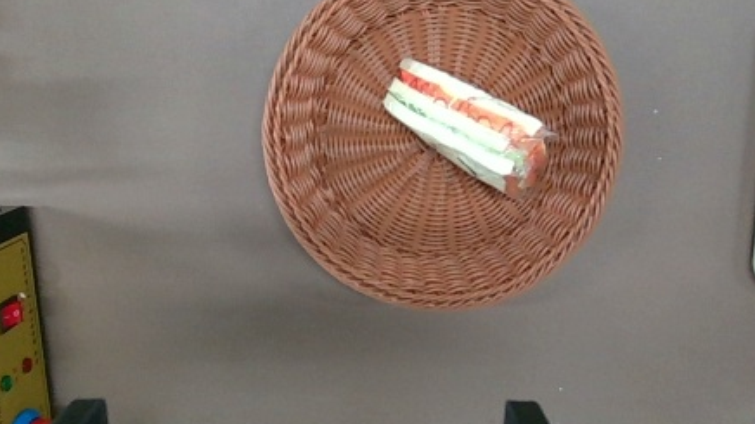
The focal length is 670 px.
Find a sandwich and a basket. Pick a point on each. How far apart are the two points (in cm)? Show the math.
Sandwich: pixel (470, 125), depth ≈ 53.1 cm
Basket: pixel (338, 189), depth ≈ 60.2 cm
Gap in the image plane ≈ 11.7 cm
Depth gap = 60.2 − 53.1 = 7.1 cm
Total distance = √(gap in the image plane² + depth gap²) = √(11.7² + 7.1²) = 13.7 cm
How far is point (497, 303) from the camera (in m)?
0.569
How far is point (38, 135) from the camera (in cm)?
60.8
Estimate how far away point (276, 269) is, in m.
0.625
